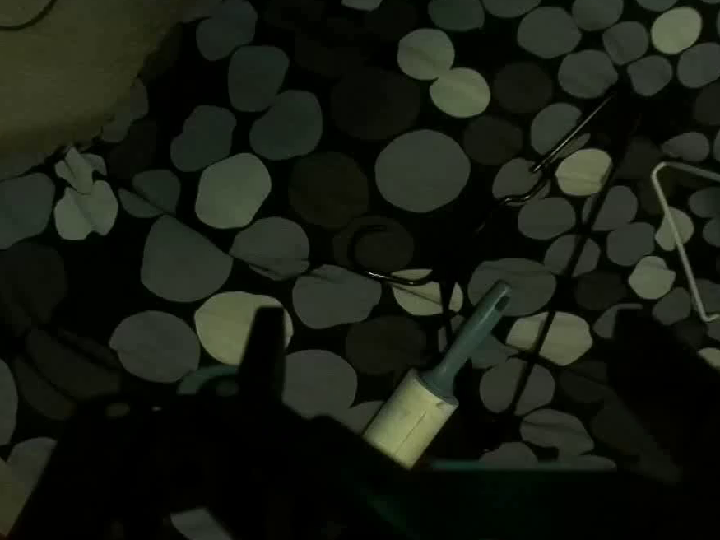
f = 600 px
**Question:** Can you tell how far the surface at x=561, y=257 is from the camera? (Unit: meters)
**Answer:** approx. 0.629 meters

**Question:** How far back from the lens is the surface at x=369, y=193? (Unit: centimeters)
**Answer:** approx. 59.0 centimeters

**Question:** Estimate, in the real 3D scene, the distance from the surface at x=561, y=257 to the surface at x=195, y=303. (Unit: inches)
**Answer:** approx. 14.8 inches

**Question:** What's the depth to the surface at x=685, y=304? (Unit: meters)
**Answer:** approx. 0.675 meters

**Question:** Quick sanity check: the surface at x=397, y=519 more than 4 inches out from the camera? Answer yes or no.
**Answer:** no

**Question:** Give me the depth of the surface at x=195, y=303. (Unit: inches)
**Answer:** approx. 23.8 inches

